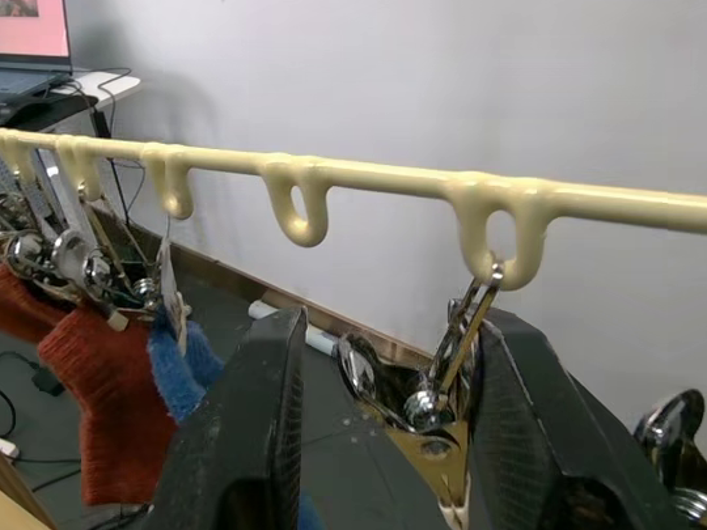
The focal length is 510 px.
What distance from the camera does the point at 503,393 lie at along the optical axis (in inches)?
3.11

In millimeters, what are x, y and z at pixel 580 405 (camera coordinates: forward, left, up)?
(69, -30, -19)

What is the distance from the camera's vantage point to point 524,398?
7.0 cm

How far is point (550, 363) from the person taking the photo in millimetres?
76

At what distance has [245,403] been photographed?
0.224 ft

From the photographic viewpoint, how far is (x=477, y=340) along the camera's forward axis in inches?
3.74

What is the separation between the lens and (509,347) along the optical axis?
79 mm

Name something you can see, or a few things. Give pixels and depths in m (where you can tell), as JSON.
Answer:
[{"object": "laptop", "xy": [5, 11], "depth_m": 0.961}, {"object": "empty metal clip", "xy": [436, 410]}]

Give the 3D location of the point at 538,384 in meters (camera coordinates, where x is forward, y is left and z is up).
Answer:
(0.072, -0.026, -0.017)

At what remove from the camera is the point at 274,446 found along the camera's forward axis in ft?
0.210

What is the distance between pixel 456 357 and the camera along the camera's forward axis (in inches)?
3.41
